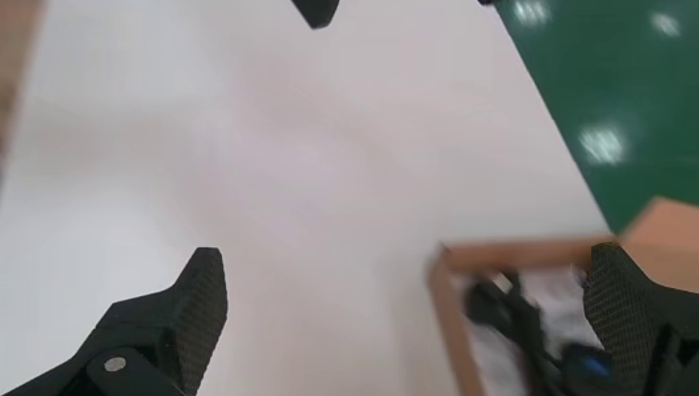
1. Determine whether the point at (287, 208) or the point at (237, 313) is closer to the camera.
The point at (237, 313).
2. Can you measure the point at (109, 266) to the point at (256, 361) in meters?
0.152 m.
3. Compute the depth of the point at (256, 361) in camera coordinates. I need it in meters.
0.450 m.
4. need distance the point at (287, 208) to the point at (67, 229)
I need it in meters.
0.191 m.
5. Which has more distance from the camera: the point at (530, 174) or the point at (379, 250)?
The point at (530, 174).
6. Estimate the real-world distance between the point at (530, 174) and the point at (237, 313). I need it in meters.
0.349 m.
